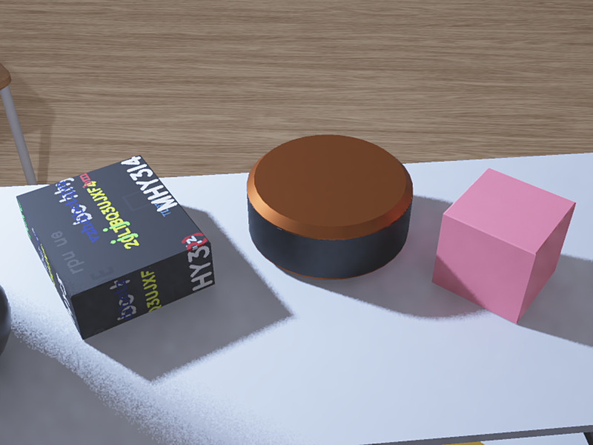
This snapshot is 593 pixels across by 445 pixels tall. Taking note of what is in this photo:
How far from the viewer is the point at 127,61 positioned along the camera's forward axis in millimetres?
2962

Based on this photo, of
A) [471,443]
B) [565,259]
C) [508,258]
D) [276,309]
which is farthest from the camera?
[471,443]

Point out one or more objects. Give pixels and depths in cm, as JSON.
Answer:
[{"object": "box", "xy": [116, 244], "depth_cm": 34.3}]

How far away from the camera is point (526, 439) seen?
56.0cm

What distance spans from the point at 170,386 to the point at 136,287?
0.05 metres

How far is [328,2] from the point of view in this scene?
3.39 m

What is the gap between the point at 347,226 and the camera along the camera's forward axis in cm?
34.4

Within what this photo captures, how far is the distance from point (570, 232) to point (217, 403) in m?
0.21

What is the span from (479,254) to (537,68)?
9.172 ft

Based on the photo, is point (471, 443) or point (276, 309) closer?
point (276, 309)

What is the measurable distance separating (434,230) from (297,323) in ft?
0.33

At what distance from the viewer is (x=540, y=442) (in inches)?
21.95

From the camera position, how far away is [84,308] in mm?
325

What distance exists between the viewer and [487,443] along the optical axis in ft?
1.83

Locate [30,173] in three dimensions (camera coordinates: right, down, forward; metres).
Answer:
(-0.779, -0.142, 2.149)

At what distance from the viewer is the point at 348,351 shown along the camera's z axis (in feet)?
1.09

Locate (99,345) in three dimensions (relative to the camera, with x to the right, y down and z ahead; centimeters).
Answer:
(-9.0, 5.6, 33.4)

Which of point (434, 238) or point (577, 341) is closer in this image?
point (577, 341)
